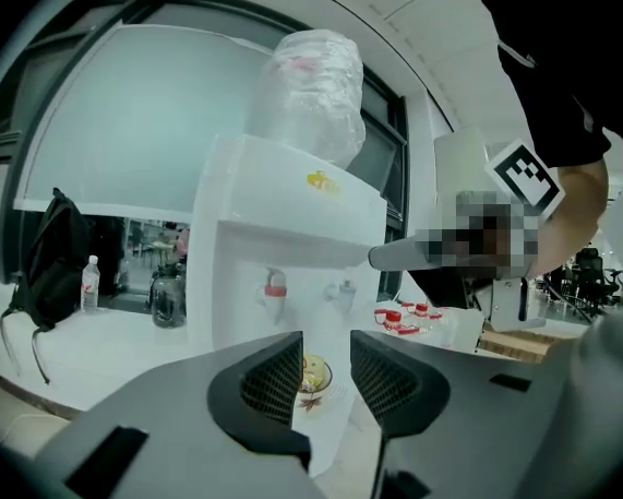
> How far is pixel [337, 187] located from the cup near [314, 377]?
30.2 cm
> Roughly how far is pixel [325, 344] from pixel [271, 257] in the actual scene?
19.7 cm
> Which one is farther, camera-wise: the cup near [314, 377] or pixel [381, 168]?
pixel [381, 168]
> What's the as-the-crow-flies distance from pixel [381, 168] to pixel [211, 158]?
163.0 cm
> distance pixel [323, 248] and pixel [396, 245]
12.9 cm
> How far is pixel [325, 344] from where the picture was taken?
28.5 cm
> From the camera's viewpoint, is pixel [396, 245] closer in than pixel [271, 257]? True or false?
true
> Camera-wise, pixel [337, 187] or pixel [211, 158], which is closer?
pixel [211, 158]
